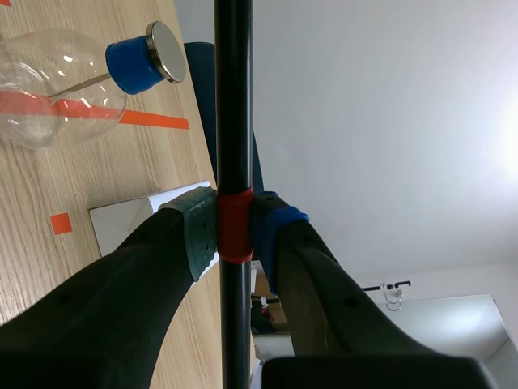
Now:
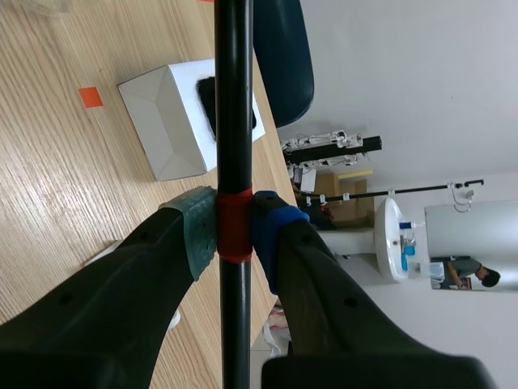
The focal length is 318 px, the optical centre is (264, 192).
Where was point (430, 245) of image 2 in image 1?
hidden
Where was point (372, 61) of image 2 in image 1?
[307, 173]
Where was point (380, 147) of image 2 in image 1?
hidden
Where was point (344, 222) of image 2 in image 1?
[284, 325]
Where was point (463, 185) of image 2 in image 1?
[393, 286]
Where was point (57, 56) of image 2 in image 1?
[35, 185]
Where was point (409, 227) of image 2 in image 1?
hidden
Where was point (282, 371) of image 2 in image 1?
on the gripper
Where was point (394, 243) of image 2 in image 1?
hidden
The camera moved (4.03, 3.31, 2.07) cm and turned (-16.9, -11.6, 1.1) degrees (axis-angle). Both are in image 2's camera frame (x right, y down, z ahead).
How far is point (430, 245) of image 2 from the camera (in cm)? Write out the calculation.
Match in image 1: hidden, so can't triangulate
Depth ≈ 223.5 cm
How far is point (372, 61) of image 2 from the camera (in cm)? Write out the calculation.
Match in image 1: (307, 173)
Lens distortion: small
Corrected for the turn = (307, 173) rotated by (16.9, 11.6, -1.1) degrees = (380, 69)
Parallax in x = 380 − 372 = 8 px, too small to triangulate
Depth ≈ 148.3 cm
